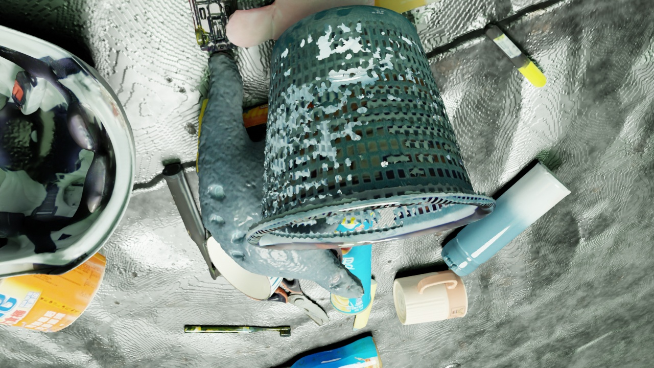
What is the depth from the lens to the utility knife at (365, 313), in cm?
84.2
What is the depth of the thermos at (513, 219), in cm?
74.3
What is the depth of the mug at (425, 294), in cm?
79.6
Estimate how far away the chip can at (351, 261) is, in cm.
70.7
